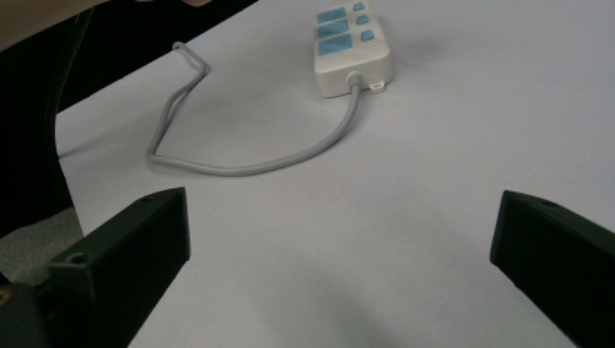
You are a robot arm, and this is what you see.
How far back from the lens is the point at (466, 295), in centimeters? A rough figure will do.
15cm from the camera.
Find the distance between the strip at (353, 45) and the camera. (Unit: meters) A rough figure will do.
Close to 0.30m.
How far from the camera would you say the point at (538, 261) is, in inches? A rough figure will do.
Looks like 3in.
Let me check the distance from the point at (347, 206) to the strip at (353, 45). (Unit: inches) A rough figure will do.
Roughly 7in in a straight line.
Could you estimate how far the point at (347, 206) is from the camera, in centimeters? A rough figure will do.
21cm from the camera.
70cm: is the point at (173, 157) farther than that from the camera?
nope
